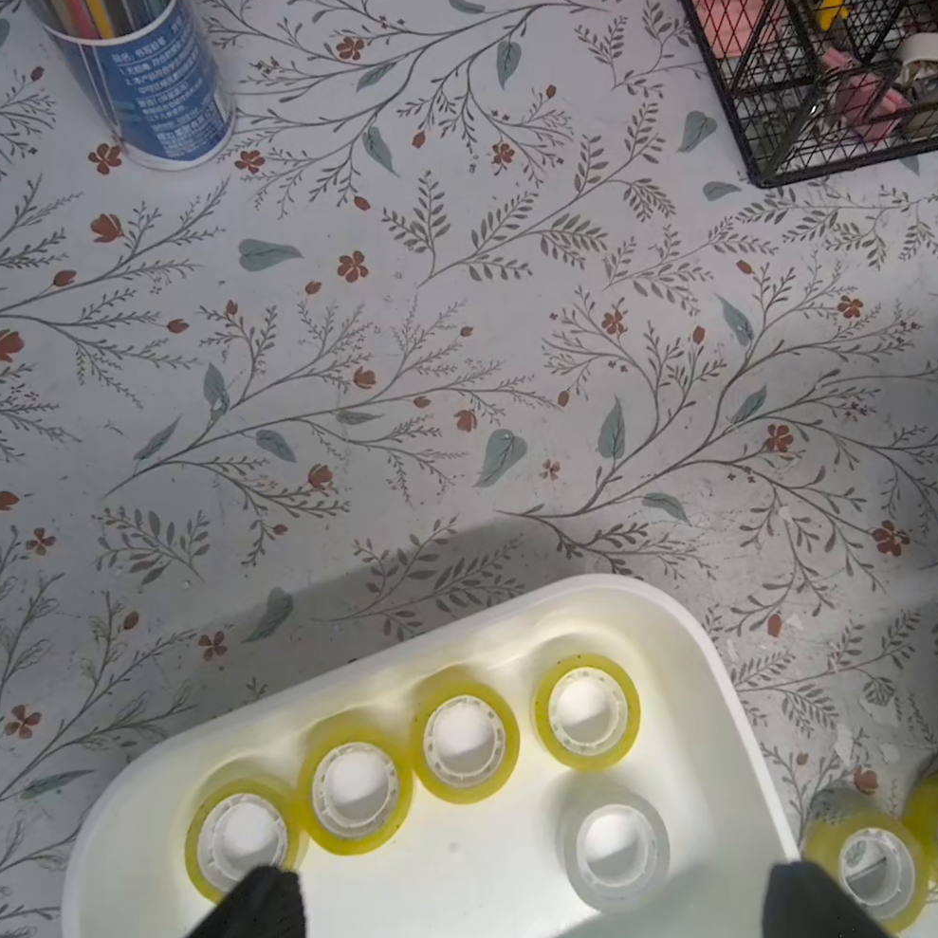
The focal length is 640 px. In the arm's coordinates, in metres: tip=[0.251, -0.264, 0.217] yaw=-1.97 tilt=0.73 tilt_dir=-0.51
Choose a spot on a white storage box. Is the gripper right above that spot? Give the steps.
White storage box: at (78, 904)
Going straight down, the gripper lands at: (482, 777)
Error right in the image ≈ -0.137 m
Error up in the image ≈ -0.033 m
Image right, in the arm's axes = (cos(yaw), sin(yaw)) = (cos(-1.97), sin(-1.97)) = (-0.389, -0.921)
Image up, in the arm's axes = (-sin(yaw), cos(yaw)) = (0.921, -0.389)
Move = error right · image right + error up · image up = -0.137 · (-0.389, -0.921) + (-0.033) · (0.921, -0.389) = (0.023, 0.139) m
Target = tip + move = (0.251, -0.264) + (0.023, 0.139) = (0.274, -0.125) m
Distance to move = √(0.023² + 0.139²) = 0.141 m
Lined up (within 0.02 m)? 0.141 ≥ 0.02, so no
